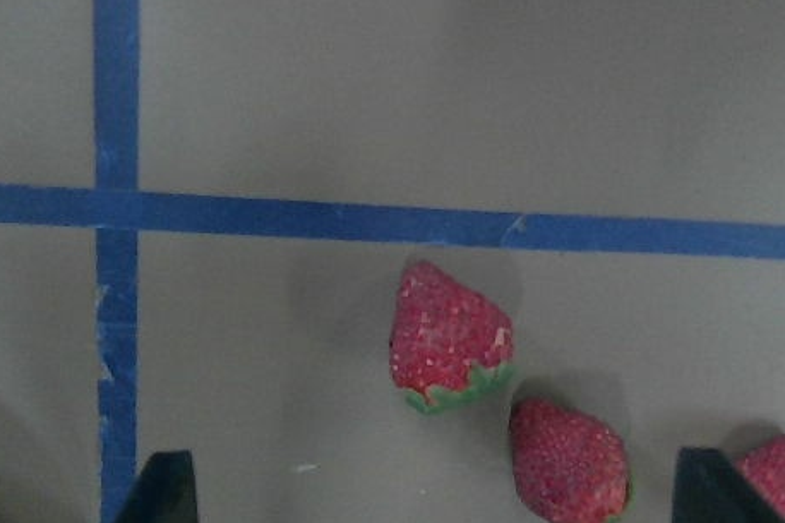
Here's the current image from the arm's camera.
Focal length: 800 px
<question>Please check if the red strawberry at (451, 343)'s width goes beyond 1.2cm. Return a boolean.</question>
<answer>True</answer>
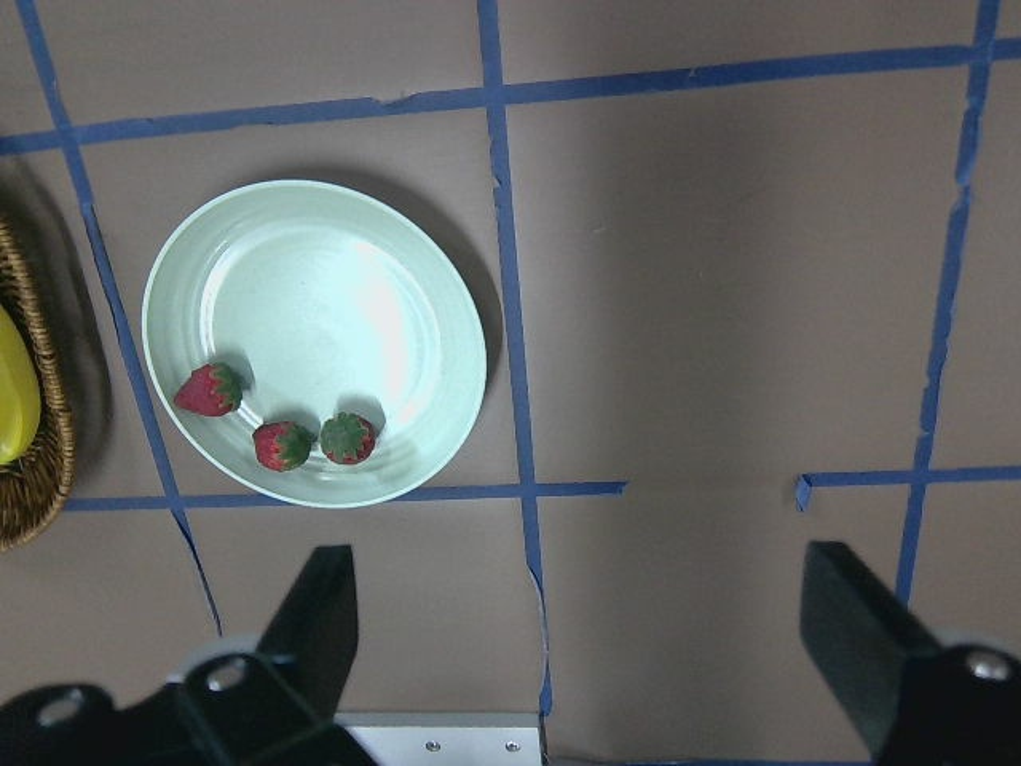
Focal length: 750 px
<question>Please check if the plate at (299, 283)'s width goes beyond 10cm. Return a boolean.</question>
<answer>True</answer>
